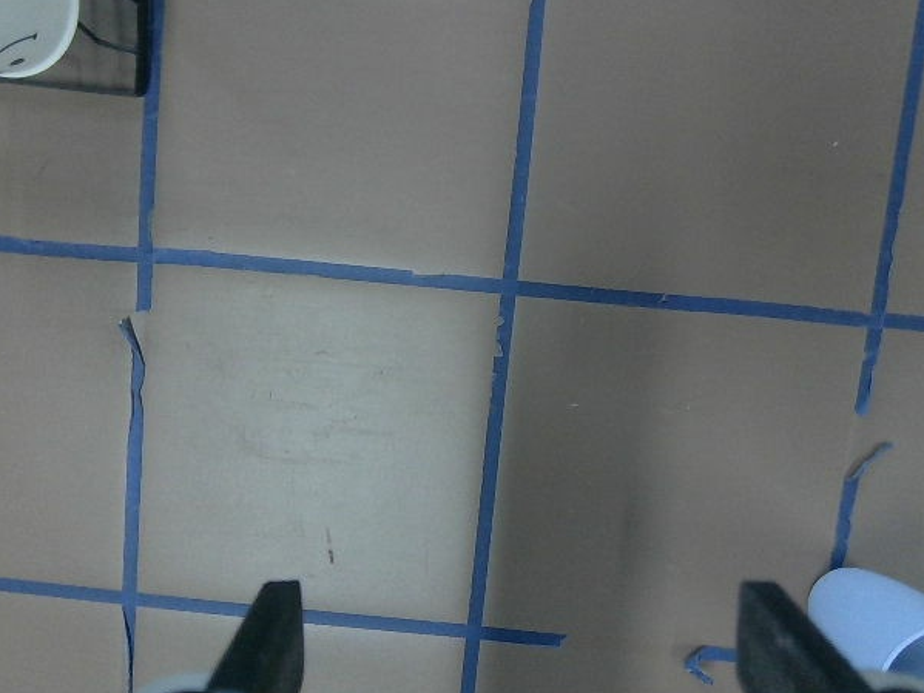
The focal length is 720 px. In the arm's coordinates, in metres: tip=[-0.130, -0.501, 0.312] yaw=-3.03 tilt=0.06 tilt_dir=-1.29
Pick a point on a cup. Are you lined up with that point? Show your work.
Cup: at (881, 624)
Spot straight below the gripper: (486, 400)
Offset right in the image ≈ 0.221 m
Offset up in the image ≈ -0.120 m
Image right, in the arm's axes = (cos(yaw), sin(yaw)) = (cos(-3.03), sin(-3.03)) = (-0.994, -0.111)
Image up, in the arm's axes = (-sin(yaw), cos(yaw)) = (0.111, -0.994)
Move = offset right × image right + offset up × image up = 0.221 × (-0.994, -0.111) + (-0.120) × (0.111, -0.994) = (-0.233, 0.095) m
Target = tip + move = (-0.130, -0.501) + (-0.233, 0.095) = (-0.363, -0.406) m
Length of the move = √((-0.233)² + 0.095²) = 0.252 m
Lined up (within 0.02 m)? 0.252 ≥ 0.02, so no
